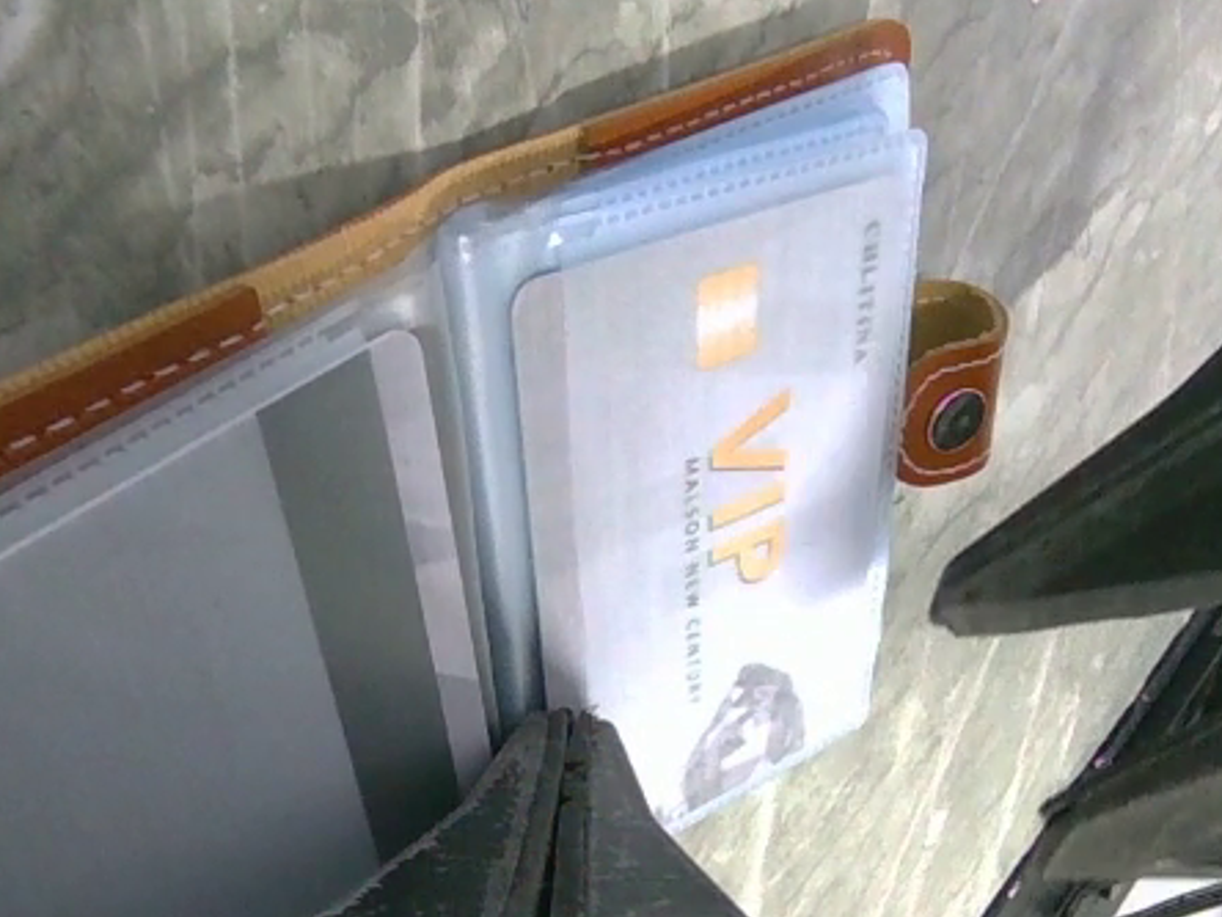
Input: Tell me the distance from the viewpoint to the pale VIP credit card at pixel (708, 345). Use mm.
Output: 132 mm
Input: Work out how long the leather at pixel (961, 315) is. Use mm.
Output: 27 mm
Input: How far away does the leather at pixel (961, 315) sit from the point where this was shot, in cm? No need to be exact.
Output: 16 cm
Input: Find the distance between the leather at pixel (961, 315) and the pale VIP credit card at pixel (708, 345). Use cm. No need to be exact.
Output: 5 cm
